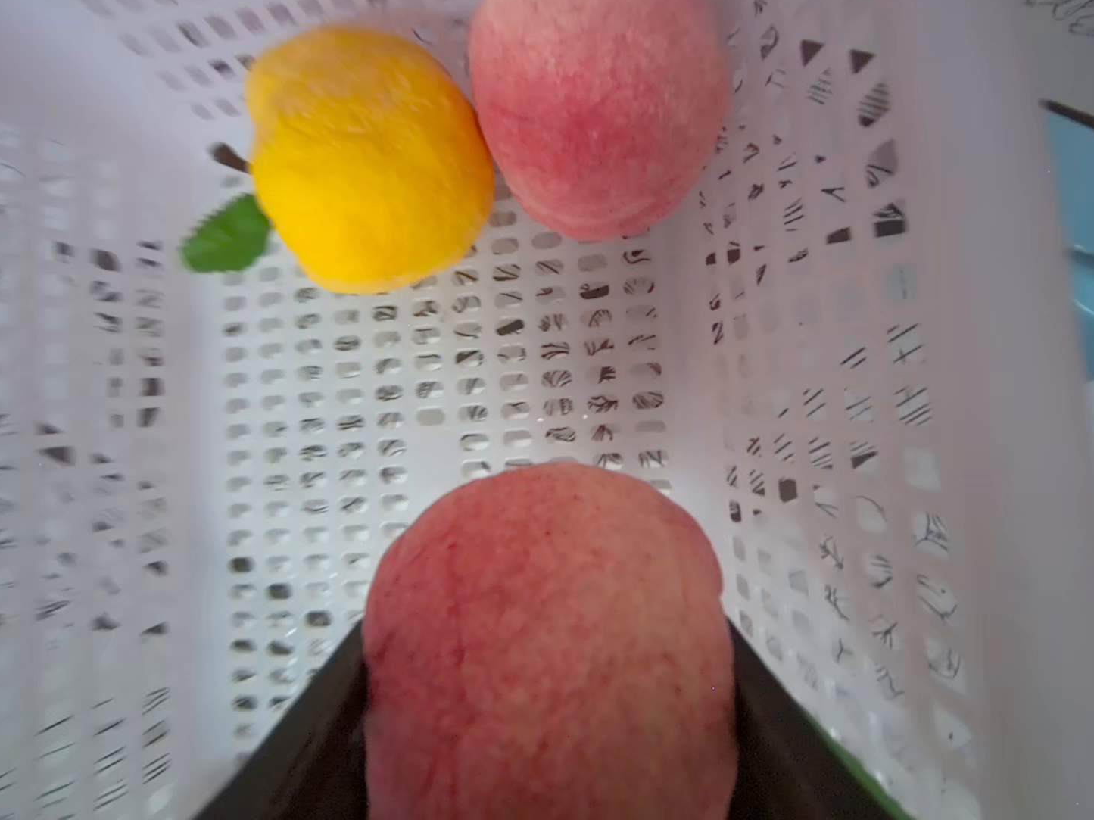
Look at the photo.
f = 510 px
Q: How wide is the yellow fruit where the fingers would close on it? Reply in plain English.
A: It's about 61 mm across.
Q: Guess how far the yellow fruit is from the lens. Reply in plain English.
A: Its depth is about 129 mm.
